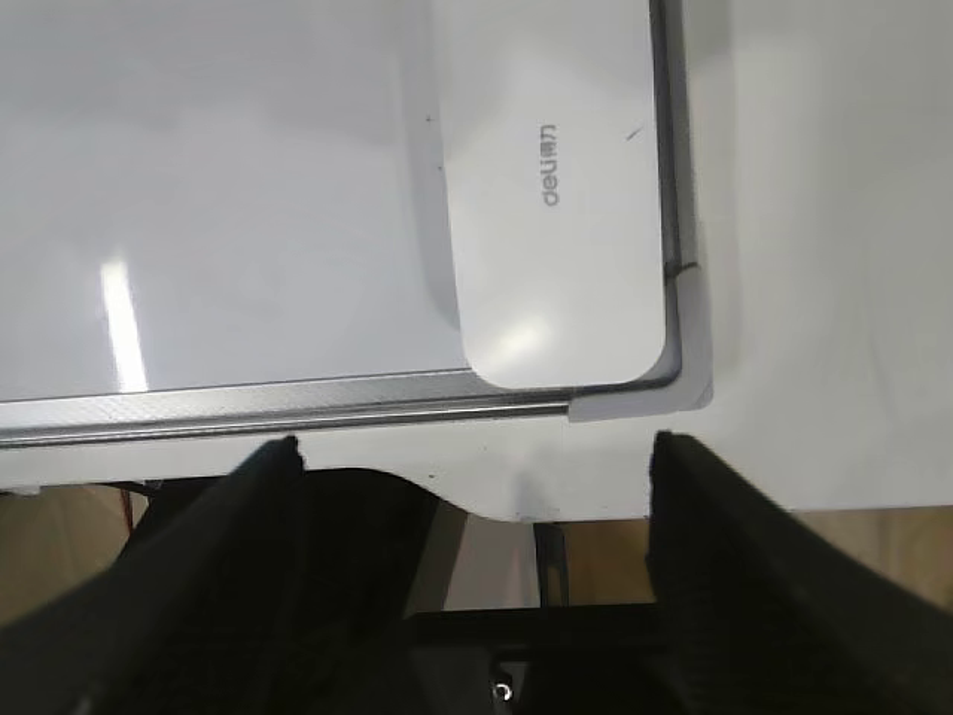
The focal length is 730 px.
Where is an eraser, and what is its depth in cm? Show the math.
Pixel: (560, 224)
Edges: (447, 196), (658, 187)
Span in pixels = √((658 − 447)² + (196 − 187)²) = 211 px
Physical span ≈ 6.1 cm
Depth = focal length × physical span ÷ span in pixels = 730 × 6.1 ÷ 211 = 21.1 cm
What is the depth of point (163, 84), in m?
0.254
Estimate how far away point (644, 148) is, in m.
0.206
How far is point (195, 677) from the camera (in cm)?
7.9
